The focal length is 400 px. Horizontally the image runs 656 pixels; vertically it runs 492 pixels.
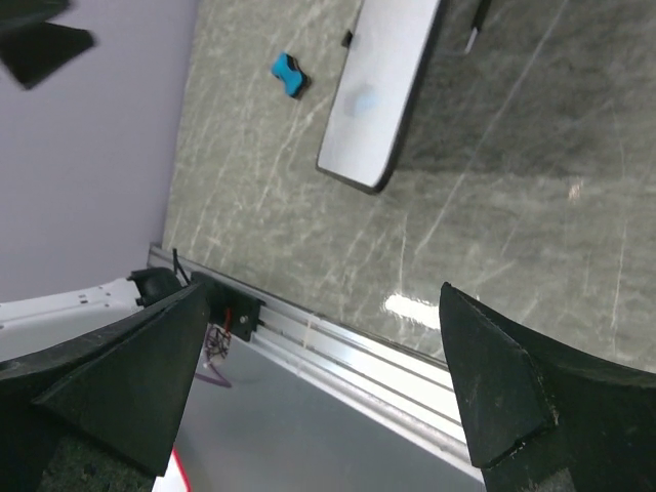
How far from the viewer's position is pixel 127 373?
0.09 m

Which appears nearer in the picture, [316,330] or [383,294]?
[383,294]

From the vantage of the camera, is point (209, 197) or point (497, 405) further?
point (209, 197)

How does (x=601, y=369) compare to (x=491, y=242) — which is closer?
(x=601, y=369)

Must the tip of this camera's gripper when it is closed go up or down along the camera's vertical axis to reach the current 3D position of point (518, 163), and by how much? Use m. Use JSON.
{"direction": "up", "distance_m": 0.095}

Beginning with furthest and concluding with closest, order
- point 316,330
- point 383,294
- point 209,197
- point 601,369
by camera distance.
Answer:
point 209,197, point 316,330, point 383,294, point 601,369

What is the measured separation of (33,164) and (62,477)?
810 mm

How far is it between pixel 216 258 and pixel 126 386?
2.101ft

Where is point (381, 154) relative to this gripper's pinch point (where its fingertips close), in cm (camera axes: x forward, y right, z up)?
(10.7, 3.4, 7.6)

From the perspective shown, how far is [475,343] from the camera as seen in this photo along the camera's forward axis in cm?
11.0

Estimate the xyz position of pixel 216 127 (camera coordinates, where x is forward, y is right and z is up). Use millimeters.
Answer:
(739, -220, 214)

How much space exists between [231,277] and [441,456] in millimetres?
424

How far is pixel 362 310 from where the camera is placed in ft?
1.62

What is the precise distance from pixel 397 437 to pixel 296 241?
0.28m

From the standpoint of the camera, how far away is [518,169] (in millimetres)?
383

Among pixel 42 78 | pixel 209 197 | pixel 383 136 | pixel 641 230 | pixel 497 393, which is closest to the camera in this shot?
pixel 497 393

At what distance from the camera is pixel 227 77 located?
0.73 metres

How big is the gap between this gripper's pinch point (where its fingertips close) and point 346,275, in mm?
365

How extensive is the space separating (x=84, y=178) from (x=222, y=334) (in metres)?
0.41

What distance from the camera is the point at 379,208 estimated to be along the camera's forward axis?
486 mm

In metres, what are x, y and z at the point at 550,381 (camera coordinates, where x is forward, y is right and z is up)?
(0.071, 0.038, -0.025)

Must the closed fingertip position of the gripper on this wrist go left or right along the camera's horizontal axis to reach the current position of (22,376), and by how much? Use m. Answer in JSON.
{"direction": "left", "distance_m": 0.047}

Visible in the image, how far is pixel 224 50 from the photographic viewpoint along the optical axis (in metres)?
0.74

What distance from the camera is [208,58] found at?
2.556 ft

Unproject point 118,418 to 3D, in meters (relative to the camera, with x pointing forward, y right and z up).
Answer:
(0.089, -0.049, -0.039)

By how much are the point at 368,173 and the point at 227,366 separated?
0.51 meters

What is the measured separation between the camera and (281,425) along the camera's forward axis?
1.871ft
